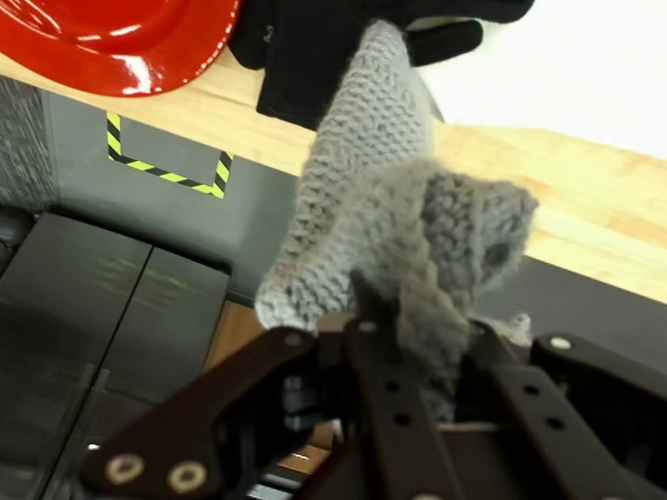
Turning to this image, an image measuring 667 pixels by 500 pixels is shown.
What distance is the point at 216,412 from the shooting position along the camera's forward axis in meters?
0.092

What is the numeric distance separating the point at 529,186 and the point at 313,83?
0.743 feet

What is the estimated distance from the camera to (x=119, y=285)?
7.028 ft

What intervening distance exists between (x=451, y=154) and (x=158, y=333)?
1.897m

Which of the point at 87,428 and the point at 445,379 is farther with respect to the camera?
the point at 87,428

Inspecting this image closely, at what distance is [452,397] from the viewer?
122 mm

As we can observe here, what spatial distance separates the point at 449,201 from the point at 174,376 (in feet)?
6.844

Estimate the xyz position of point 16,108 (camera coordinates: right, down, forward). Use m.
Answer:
(-1.156, -0.517, 1.790)

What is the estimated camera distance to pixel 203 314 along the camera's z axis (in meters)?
2.224

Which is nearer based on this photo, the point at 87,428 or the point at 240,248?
the point at 87,428

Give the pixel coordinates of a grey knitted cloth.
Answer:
(370, 146)

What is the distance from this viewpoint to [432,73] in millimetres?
338

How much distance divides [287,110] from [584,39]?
0.688 ft

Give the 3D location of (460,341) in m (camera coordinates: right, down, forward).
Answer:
(0.030, 0.021, 0.122)

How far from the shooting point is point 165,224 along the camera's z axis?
220.4cm

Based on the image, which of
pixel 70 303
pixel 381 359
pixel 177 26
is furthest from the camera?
pixel 70 303

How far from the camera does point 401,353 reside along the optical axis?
11.6 cm

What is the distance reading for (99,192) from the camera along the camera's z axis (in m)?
2.104
